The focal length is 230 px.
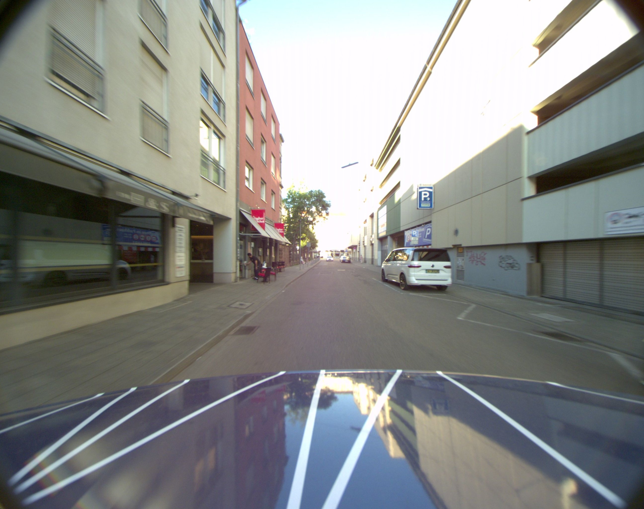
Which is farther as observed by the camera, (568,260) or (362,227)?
(362,227)

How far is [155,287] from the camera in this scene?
6121 millimetres

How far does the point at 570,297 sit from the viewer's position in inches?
304

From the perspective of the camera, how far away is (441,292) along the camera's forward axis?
9821 mm

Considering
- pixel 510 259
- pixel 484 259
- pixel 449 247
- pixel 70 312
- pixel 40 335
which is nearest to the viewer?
pixel 40 335

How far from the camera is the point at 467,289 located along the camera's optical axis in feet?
35.4

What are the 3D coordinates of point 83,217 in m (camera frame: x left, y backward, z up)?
(7.35, -6.94, 1.22)

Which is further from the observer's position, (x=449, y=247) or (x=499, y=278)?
(x=449, y=247)

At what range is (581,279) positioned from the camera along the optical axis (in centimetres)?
800

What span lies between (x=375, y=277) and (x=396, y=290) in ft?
19.2

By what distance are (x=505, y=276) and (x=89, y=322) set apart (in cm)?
1294

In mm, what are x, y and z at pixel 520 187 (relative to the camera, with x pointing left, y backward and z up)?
(-7305, -8388, 2572)

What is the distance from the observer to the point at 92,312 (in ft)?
14.3

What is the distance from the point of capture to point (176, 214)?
495 cm

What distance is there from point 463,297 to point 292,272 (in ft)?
46.5

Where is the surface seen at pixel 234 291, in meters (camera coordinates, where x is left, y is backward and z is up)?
(3.69, -9.41, -1.42)

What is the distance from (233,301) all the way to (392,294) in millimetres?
6221

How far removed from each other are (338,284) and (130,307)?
346 inches

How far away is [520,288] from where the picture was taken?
8.55m

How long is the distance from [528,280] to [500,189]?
3.81 m

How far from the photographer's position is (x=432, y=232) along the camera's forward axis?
15517 mm

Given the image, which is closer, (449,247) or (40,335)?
(40,335)

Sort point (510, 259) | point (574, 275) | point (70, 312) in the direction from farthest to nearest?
1. point (510, 259)
2. point (574, 275)
3. point (70, 312)
